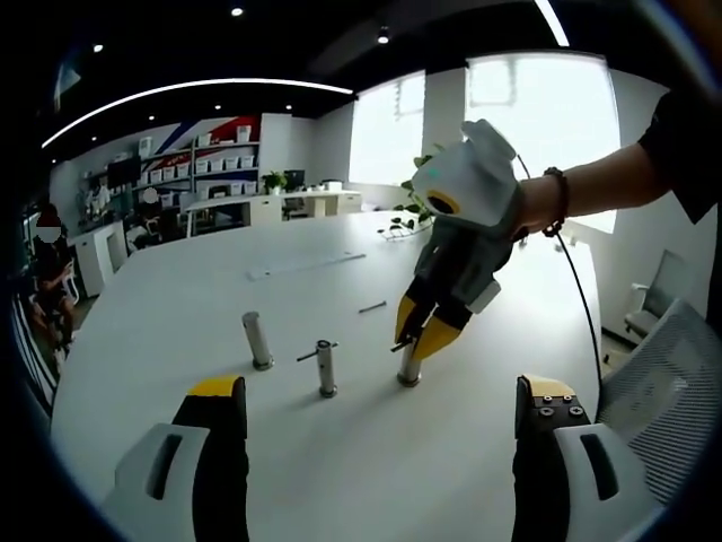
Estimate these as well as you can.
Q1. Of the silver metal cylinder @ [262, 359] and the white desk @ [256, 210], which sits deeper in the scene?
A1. the white desk

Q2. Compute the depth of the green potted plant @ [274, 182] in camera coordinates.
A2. approximately 297cm

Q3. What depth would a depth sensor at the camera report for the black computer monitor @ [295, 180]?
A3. approximately 347cm

